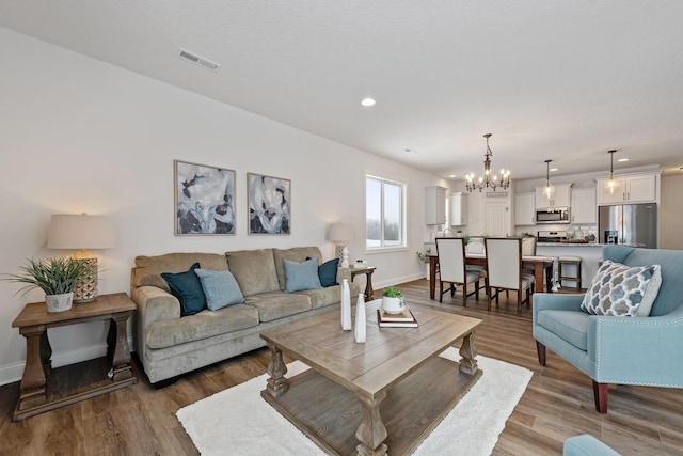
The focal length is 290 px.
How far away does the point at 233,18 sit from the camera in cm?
205

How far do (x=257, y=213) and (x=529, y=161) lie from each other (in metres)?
5.54

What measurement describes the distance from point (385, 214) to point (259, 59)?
4.10m

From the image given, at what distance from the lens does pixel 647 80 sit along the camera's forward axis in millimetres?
2779

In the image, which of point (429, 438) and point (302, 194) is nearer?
point (429, 438)

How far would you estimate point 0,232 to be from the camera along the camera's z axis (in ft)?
7.29

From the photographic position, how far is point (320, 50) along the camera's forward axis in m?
2.39

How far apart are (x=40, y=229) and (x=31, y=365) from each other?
112 cm

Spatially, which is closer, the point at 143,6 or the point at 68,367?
the point at 143,6

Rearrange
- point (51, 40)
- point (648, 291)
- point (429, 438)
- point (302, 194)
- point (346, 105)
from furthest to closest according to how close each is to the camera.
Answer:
1. point (302, 194)
2. point (346, 105)
3. point (51, 40)
4. point (648, 291)
5. point (429, 438)

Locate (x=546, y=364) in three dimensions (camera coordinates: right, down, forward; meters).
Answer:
(1.79, 1.19, 2.49)

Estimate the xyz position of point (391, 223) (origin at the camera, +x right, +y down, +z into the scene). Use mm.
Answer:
(1077, -93, 6215)

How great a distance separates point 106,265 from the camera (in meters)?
2.65

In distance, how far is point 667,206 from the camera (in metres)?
6.84

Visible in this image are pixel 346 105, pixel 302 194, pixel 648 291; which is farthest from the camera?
pixel 302 194

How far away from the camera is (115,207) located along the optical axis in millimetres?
2705

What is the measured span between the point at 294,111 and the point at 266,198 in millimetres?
1168

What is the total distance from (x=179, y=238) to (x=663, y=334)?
397 cm

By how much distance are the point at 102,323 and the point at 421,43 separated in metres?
3.69

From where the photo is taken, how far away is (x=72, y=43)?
93.7 inches

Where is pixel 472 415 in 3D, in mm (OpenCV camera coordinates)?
(818, 1175, 1791)

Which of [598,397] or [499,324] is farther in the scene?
[499,324]

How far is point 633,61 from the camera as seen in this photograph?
248 cm
